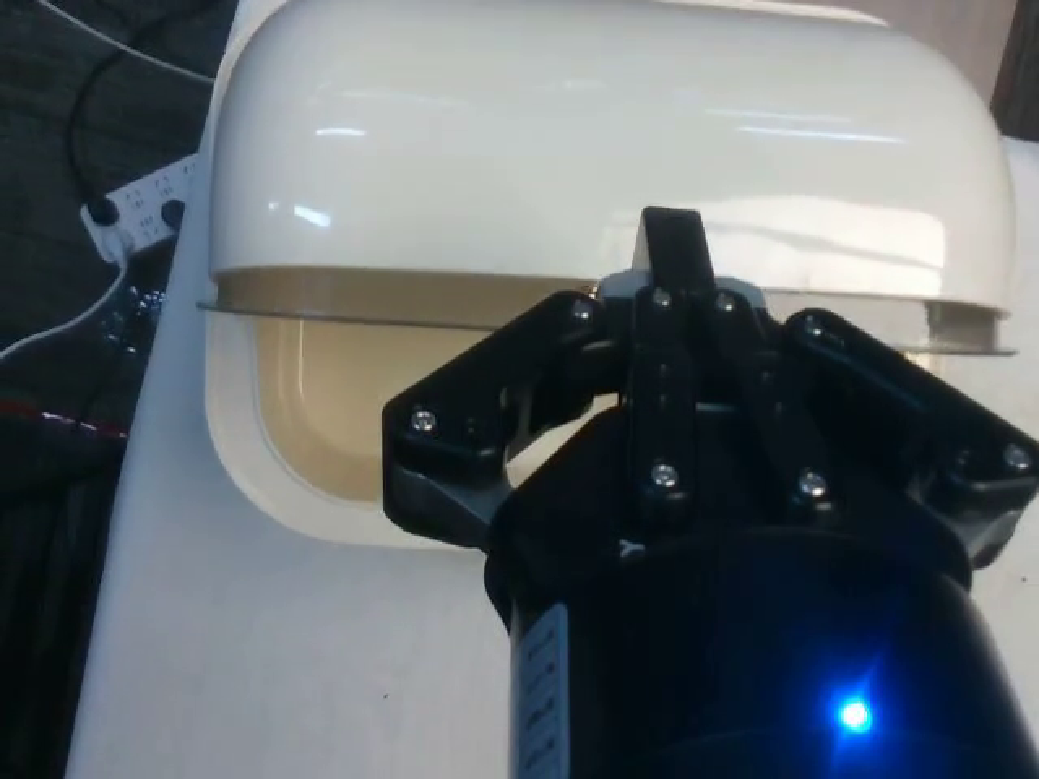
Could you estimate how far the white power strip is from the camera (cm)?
138.9 cm

